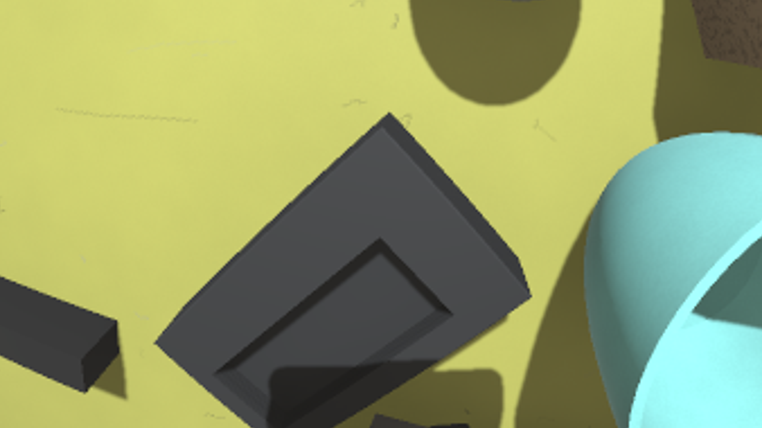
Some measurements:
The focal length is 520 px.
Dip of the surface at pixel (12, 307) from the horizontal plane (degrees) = 90
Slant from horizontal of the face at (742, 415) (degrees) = 85
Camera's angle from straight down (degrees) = 21
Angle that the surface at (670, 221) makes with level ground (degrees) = 88
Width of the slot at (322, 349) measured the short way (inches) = 1
